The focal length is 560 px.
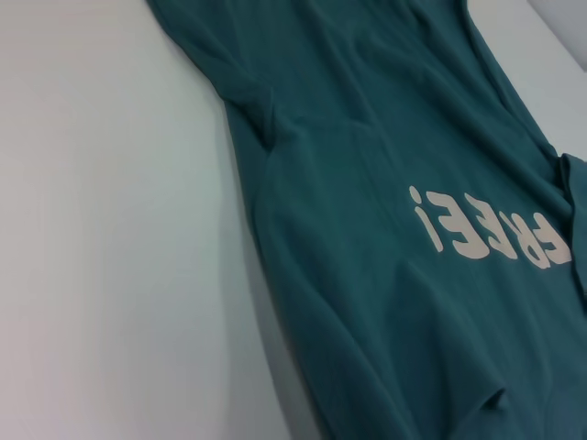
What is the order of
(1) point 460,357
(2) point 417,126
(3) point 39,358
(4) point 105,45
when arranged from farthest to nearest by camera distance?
(2) point 417,126 → (4) point 105,45 → (1) point 460,357 → (3) point 39,358

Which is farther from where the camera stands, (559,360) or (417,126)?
(417,126)

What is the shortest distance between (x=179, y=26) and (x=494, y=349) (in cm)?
26.0

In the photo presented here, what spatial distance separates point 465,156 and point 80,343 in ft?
1.151

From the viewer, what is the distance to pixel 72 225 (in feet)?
0.701

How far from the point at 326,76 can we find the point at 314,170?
4.83 inches

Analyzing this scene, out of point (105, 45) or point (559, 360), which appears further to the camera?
point (559, 360)

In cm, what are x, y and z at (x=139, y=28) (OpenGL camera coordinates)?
(-8.3, 11.0, -31.7)

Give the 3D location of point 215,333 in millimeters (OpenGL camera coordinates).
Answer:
(-29, -43, -221)

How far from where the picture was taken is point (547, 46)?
2.987ft

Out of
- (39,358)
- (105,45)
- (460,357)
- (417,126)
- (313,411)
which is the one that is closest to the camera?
(39,358)

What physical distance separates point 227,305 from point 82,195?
0.073 meters

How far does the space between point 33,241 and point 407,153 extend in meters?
0.271

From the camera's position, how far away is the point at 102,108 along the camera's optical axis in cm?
26.1

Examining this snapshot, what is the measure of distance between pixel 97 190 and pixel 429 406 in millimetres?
171

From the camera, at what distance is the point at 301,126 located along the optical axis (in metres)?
0.336

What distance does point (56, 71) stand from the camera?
0.259 meters

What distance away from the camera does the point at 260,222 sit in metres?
0.263

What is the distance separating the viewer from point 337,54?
42.6 centimetres

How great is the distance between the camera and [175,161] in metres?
0.267

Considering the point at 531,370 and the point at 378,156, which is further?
the point at 378,156

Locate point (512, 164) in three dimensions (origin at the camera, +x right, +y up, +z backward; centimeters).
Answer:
(18.5, 4.9, -46.5)

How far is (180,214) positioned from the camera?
0.248 m
